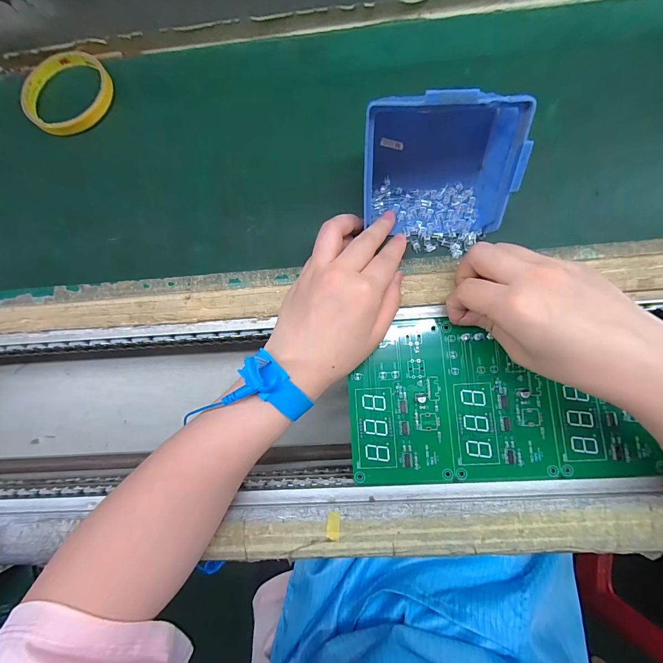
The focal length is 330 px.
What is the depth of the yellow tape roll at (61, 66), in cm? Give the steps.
Edges: (20, 94), (114, 94)
True span: about 9.0 cm
Span in the image = 114 - 20 = 94 px
Depth = focal length * true span / span in the image = 330 * 9.0 / 94 = 31.6 cm
